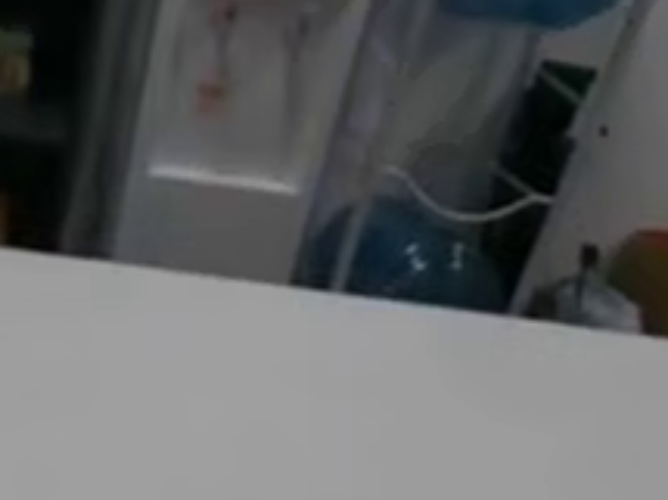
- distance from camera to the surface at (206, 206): 155.7 cm.
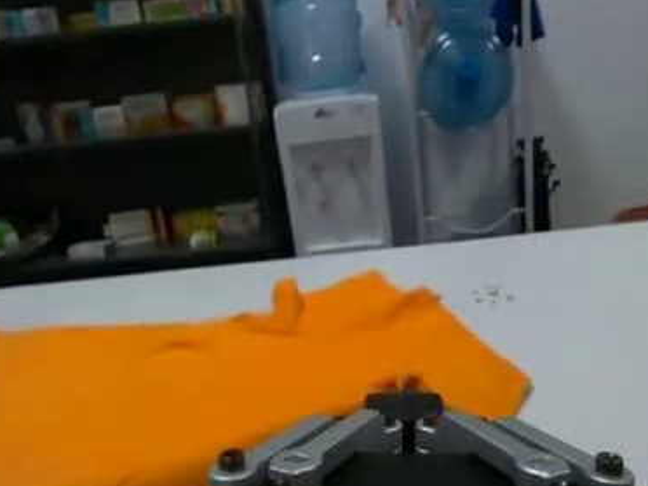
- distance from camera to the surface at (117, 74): 202.0 cm.
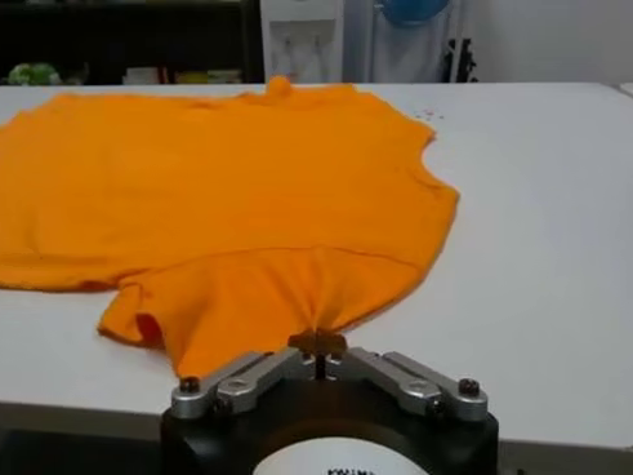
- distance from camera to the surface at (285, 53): 158.8 cm.
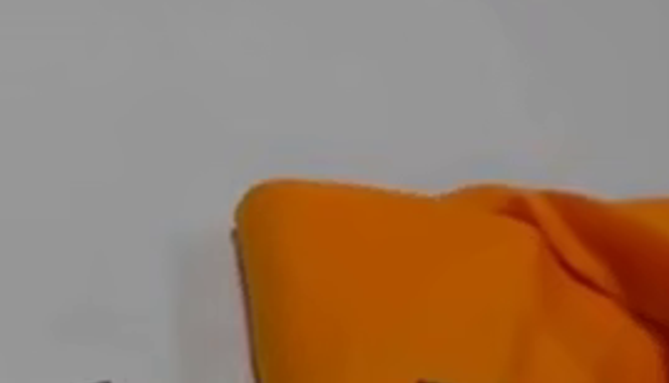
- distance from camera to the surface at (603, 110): 46.0 cm.
